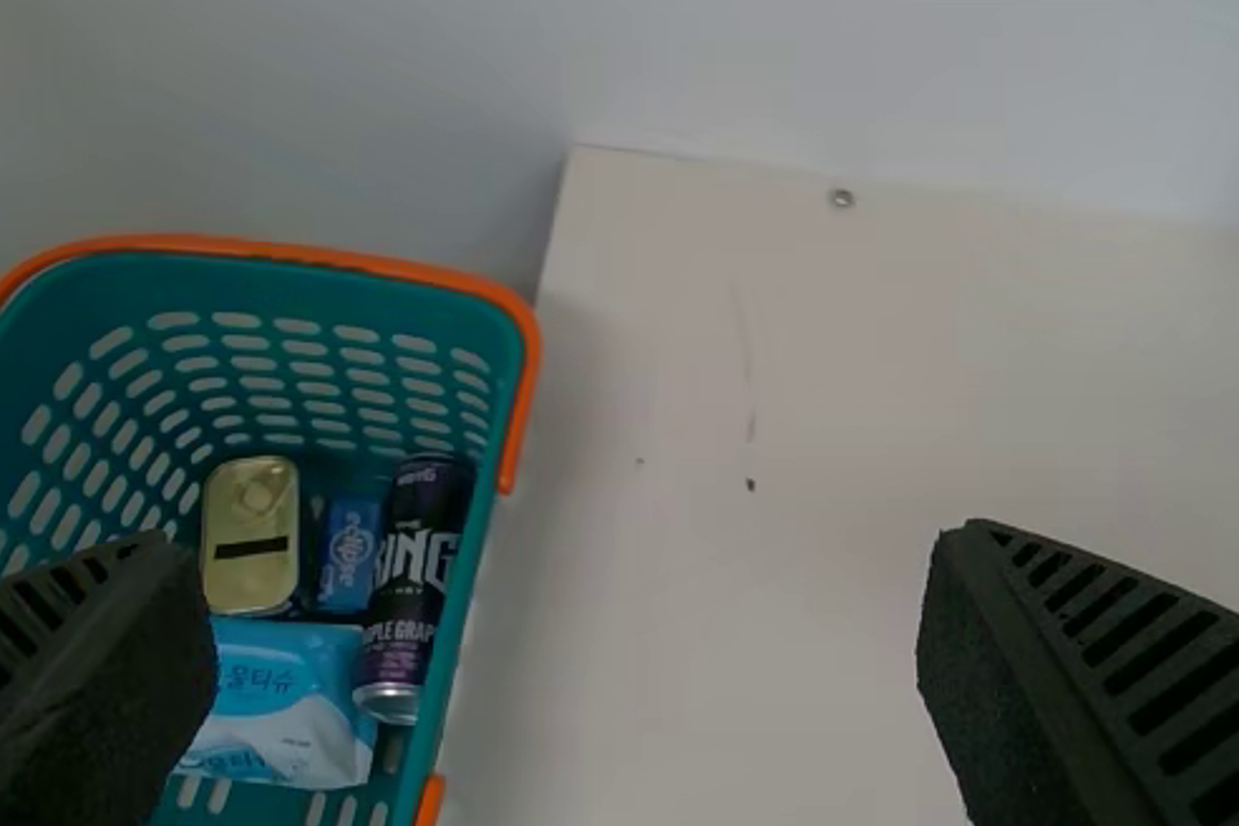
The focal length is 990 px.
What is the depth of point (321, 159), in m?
0.647
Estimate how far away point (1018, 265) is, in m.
0.578
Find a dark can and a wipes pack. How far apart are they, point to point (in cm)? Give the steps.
Dark can: pixel (429, 494), depth ≈ 58.6 cm
Wipes pack: pixel (285, 724), depth ≈ 52.9 cm
Difference across the image ≈ 13.9 cm
Depth difference = 58.6 - 52.9 = 5.7 cm
Total distance = √(difference across the image² + depth difference²) = √(13.9² + 5.7²) = 15.0 cm
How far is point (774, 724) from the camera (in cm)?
44.4
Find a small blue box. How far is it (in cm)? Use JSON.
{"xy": [351, 527], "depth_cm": 61.3}
